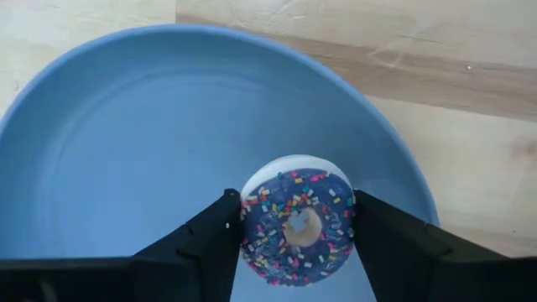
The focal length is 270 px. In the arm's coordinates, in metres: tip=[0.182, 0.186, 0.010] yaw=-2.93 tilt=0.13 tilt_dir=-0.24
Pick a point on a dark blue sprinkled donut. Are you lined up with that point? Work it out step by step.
Dark blue sprinkled donut: pixel (295, 220)
Spot straight below the gripper: (295, 198)
Gap right in the picture ~ 0.000 m
Gap up in the picture ~ 0.002 m
Picture right, in the arm's axes = (cos(yaw), sin(yaw)) = (cos(-2.93), sin(-2.93)) = (-0.978, -0.210)
Picture up, in the arm's axes = (-sin(yaw), cos(yaw)) = (0.210, -0.978)
Move = gap right * picture right + gap up * picture up = 0.000 * (-0.978, -0.210) + 0.002 * (0.210, -0.978) = (0.000, -0.002) m
Target = tip + move = (0.182, 0.186) + (0.000, -0.002) = (0.182, 0.184) m
Length of the move = sqrt(0.000**2 + (-0.002)**2) = 0.002 m
Lined up (within 0.02 m)? 0.002 < 0.02, so yes
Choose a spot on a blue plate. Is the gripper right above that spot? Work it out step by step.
Blue plate: pixel (127, 169)
Spot straight below the gripper: (295, 198)
Gap right in the picture ~ -0.082 m
Gap up in the picture ~ 0.003 m
Picture right, in the arm's axes = (cos(yaw), sin(yaw)) = (cos(-2.93), sin(-2.93)) = (-0.978, -0.210)
Picture up, in the arm's axes = (-sin(yaw), cos(yaw)) = (0.210, -0.978)
Move = gap right * picture right + gap up * picture up = -0.082 * (-0.978, -0.210) + 0.003 * (0.210, -0.978) = (0.081, 0.014) m
Target = tip + move = (0.182, 0.186) + (0.081, 0.014) = (0.263, 0.200) m
Length of the move = sqrt(0.081**2 + 0.014**2) = 0.082 m
Lined up (within 0.02 m)? 0.082 >= 0.02, so no
